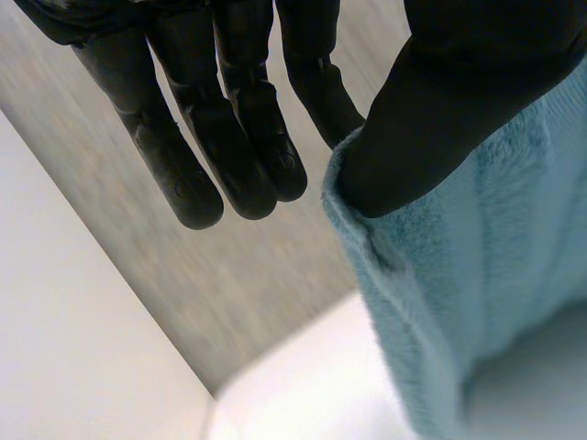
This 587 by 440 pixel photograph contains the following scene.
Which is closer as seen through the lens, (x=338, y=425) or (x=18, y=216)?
(x=338, y=425)

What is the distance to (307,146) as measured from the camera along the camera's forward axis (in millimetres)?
654

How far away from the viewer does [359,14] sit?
25.64 inches

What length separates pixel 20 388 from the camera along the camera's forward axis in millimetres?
317

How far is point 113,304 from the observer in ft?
1.760

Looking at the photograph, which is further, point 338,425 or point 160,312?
point 160,312

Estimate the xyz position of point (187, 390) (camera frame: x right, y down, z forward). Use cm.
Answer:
(-17.0, 26.8, 57.1)

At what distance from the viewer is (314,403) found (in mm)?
428

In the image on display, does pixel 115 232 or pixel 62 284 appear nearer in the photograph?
pixel 62 284

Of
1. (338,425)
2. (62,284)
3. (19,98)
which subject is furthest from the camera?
(19,98)

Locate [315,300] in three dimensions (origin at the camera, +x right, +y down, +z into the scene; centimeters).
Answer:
(4.0, 14.3, 67.0)

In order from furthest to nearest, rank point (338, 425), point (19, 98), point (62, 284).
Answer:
point (19, 98) > point (62, 284) > point (338, 425)

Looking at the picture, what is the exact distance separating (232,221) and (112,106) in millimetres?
285

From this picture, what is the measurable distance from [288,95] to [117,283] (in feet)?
1.425

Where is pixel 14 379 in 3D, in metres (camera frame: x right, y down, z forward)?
(-0.249, 0.140, 0.317)

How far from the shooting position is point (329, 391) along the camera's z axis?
0.431m

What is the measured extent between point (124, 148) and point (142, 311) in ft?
0.928

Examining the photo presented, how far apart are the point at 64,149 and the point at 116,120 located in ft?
0.329

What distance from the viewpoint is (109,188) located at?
0.622 meters

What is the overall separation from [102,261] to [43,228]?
0.109m

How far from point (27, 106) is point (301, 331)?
612mm

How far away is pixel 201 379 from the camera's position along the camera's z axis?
64.7 cm

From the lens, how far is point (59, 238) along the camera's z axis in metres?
0.516
